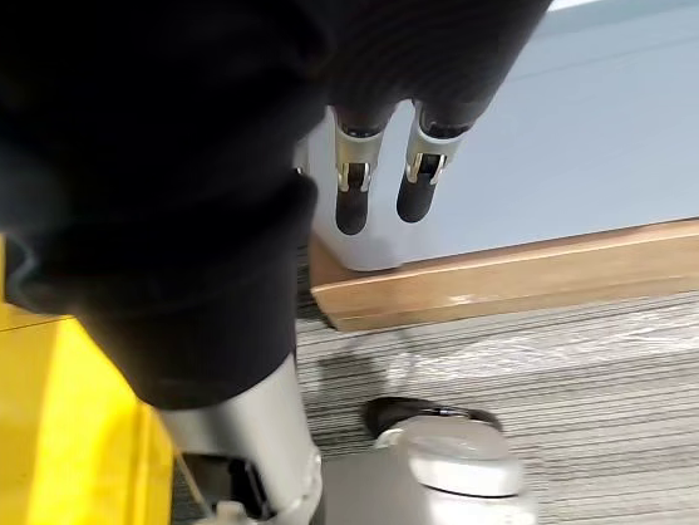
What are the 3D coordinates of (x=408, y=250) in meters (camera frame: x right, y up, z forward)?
(0.058, 0.011, 0.380)

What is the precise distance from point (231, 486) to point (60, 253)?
67 mm

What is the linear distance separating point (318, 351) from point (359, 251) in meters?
0.285

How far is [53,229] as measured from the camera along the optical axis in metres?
0.054

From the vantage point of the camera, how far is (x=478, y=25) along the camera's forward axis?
0.220ft

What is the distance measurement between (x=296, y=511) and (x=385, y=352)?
1.621 feet

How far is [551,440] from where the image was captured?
1.663 ft

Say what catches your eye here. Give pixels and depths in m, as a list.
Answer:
- wooden board (537, 281): 0.481 m

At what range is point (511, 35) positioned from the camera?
7.2cm

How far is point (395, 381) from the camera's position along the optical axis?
562mm

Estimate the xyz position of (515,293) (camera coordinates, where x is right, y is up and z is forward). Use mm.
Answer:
(219, -42, 515)

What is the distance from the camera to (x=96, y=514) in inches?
13.92

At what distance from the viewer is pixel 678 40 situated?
19.5 centimetres

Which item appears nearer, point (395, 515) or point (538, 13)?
point (538, 13)

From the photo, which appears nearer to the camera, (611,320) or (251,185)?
(251,185)

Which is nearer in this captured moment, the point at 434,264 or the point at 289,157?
the point at 289,157

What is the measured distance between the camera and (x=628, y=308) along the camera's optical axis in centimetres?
55.6

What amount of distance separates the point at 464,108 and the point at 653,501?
2.057 ft
